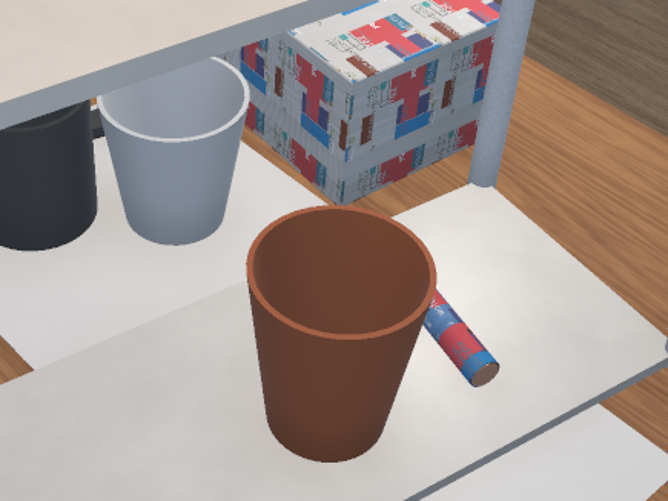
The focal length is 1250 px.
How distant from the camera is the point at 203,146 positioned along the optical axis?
26.76 inches

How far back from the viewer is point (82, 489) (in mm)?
603

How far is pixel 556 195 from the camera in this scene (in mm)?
800

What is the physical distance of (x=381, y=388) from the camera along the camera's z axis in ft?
1.925

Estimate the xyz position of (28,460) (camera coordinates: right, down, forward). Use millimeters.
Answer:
(-151, 104, 612)

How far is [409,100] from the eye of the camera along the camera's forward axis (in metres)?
0.755

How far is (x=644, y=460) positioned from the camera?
0.655 meters

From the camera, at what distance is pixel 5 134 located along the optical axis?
0.667 m

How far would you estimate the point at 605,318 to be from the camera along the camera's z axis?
714 millimetres

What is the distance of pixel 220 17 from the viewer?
1.171 feet

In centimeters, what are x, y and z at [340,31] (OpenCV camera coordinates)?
(0.4, -13.0, 74.6)
